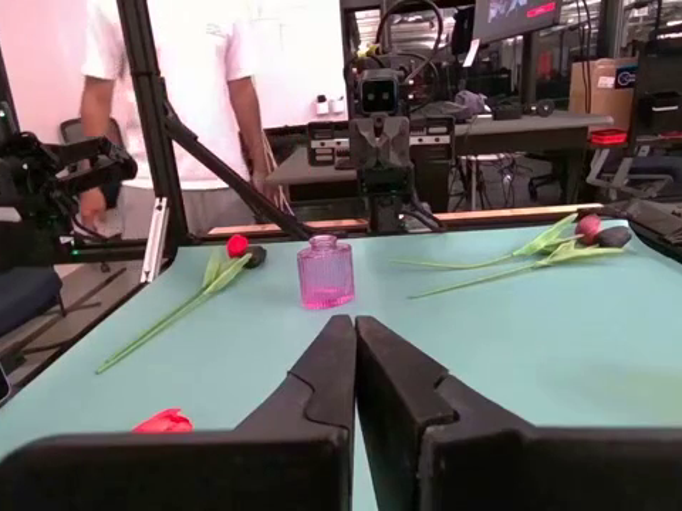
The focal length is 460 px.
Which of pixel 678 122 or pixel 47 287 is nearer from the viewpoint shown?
pixel 47 287

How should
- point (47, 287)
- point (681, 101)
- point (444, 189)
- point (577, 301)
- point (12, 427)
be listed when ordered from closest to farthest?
point (12, 427) < point (577, 301) < point (444, 189) < point (47, 287) < point (681, 101)

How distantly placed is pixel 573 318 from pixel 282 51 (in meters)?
3.101

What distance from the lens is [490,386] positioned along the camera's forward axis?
392 mm

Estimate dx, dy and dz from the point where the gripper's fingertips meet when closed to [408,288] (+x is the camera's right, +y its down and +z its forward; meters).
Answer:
(0.080, 0.024, 0.484)

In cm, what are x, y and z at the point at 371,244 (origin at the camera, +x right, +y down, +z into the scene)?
(4.8, -1.7, 75.1)

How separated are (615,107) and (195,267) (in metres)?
2.223

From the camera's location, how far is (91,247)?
84.0cm

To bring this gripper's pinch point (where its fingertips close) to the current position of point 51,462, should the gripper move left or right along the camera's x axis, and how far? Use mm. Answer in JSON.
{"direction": "left", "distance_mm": 27}

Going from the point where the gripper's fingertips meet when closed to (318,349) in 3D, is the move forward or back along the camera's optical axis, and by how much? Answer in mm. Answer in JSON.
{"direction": "back", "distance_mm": 26}

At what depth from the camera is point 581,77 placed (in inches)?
90.02

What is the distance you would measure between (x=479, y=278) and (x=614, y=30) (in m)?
3.544

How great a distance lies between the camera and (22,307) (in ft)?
5.091

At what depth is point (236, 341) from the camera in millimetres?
495

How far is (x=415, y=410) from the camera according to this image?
0.210 ft

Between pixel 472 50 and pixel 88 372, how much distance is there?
1406mm

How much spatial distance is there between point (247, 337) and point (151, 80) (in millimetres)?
452

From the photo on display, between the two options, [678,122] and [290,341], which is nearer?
[290,341]

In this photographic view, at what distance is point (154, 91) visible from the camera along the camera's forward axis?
0.703 meters

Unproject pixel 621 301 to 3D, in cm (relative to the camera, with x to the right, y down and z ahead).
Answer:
(30.6, 5.1, 51.8)

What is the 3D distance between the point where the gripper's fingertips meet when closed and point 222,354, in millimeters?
392

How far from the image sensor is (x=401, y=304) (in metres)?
0.555

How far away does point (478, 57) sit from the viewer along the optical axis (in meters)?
1.481

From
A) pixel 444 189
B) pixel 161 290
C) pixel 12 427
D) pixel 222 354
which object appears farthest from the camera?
pixel 444 189

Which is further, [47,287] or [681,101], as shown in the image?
[681,101]

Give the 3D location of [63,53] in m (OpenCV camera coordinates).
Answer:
(-1.818, -1.324, 2.905)

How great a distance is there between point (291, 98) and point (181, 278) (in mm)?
2795
